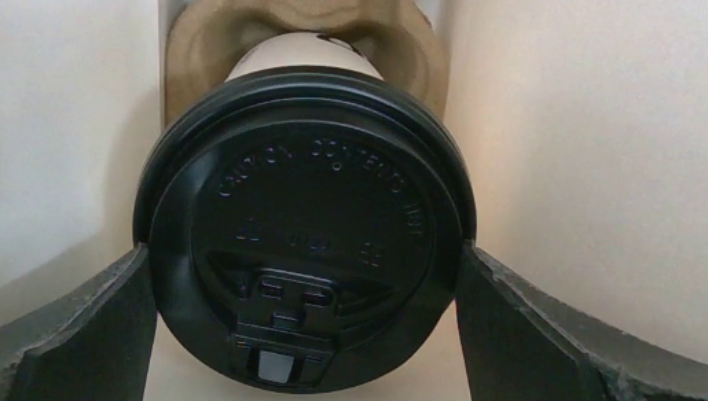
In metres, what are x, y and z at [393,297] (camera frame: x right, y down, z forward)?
(0.010, 0.024, 0.149)

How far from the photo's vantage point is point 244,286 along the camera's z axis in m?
0.145

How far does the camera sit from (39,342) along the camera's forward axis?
8.4 cm

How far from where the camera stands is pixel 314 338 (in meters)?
0.151

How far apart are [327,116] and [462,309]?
55 mm

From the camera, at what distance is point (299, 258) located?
0.143 m

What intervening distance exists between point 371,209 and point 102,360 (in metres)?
0.066

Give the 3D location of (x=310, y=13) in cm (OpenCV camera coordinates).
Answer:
(-1.6, -6.8, 21.4)

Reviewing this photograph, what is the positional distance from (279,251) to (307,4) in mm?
109

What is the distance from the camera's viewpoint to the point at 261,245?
0.141 meters

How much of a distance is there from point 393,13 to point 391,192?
0.103 meters

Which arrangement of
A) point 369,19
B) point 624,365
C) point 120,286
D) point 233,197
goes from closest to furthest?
1. point 624,365
2. point 120,286
3. point 233,197
4. point 369,19

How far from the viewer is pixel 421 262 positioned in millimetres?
146

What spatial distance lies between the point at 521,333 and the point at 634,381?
0.109ft

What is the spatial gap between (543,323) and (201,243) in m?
0.080

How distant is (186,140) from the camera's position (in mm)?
135

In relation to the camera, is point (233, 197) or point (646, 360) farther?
point (233, 197)

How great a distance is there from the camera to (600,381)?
77mm

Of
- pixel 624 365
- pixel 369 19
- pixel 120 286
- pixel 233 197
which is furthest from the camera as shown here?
pixel 369 19

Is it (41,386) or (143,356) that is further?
(143,356)

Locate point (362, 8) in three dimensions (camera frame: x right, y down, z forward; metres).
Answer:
(0.003, -0.070, 0.215)

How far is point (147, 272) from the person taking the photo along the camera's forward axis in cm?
13.1
